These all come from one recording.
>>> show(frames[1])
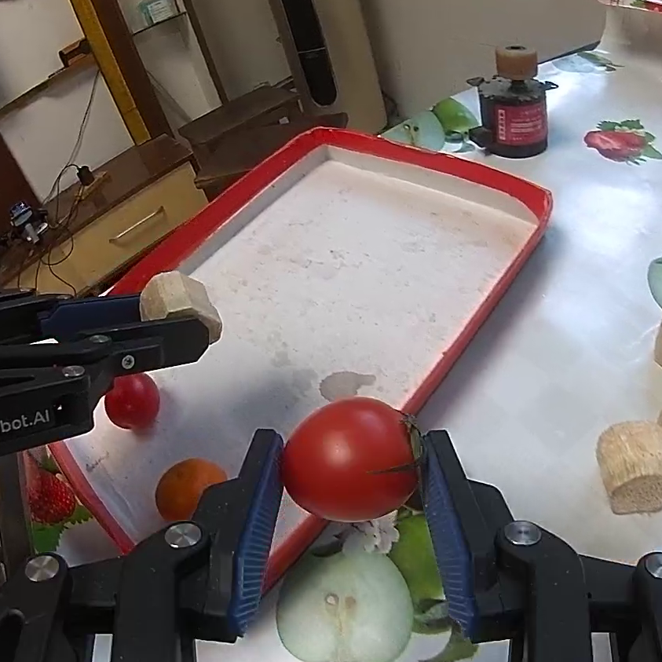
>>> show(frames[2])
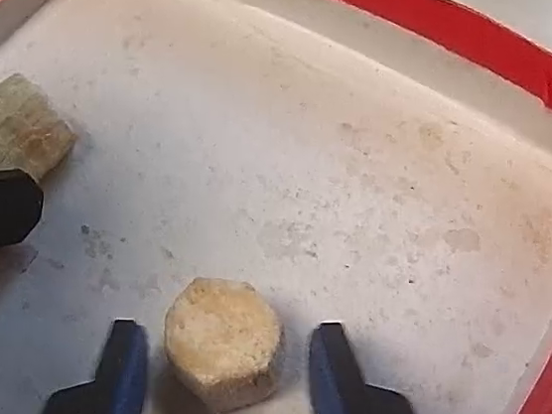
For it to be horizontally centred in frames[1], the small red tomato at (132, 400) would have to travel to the right.
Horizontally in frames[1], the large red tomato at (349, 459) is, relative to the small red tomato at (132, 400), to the right.
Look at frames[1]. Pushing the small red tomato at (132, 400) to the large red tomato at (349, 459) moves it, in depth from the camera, closer
